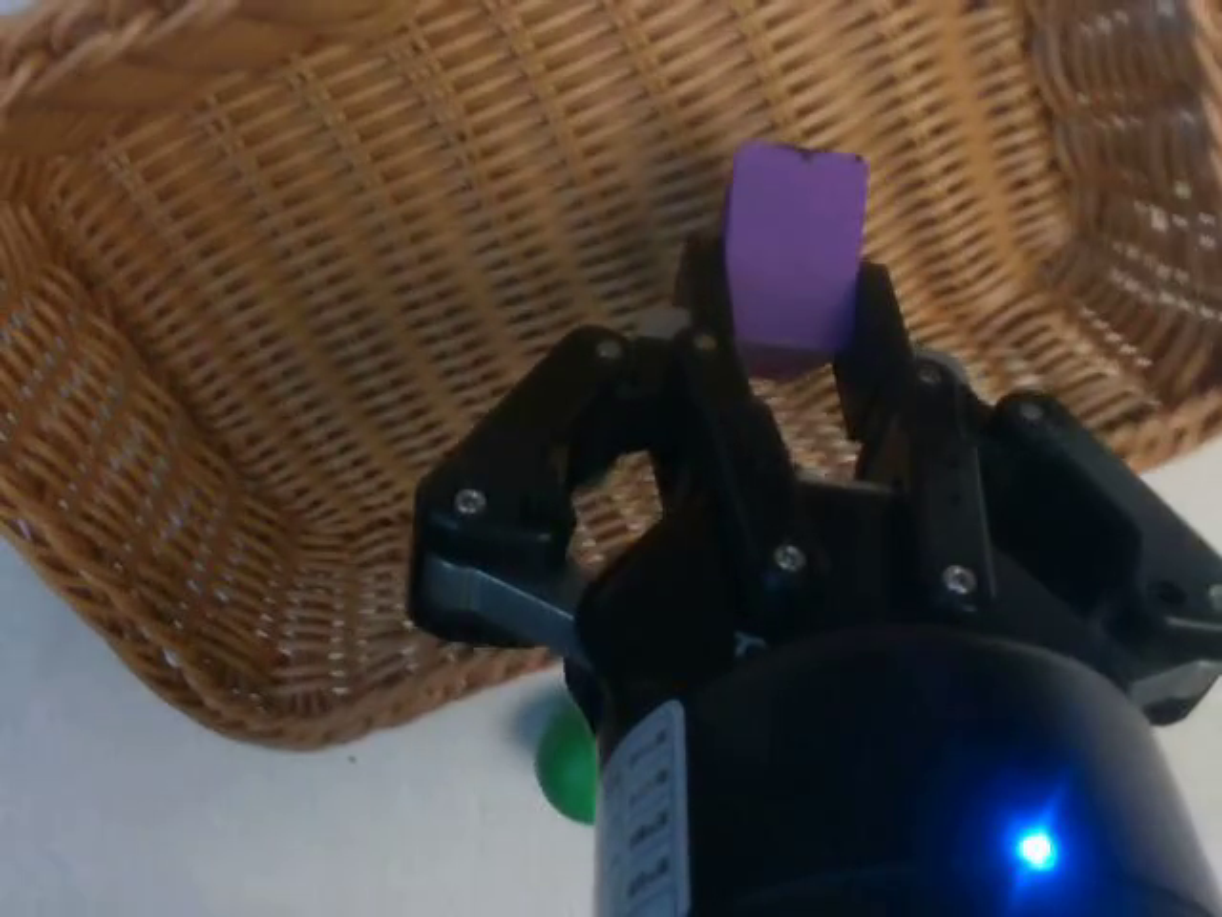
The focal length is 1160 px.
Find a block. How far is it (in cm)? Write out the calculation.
Location: (791, 253)
Edge pixels: (775, 376), (803, 149)
Apparent size = √((803 − 775)² + (376 − 149)²) = 229 px
Real size ≈ 4.3 cm
Distance = focal length × real size ÷ apparent size = 1160 × 4.3 ÷ 229 = 21.8 cm
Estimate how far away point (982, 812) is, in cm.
10.3
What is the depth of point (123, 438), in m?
0.306
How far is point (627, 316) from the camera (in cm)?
31.3
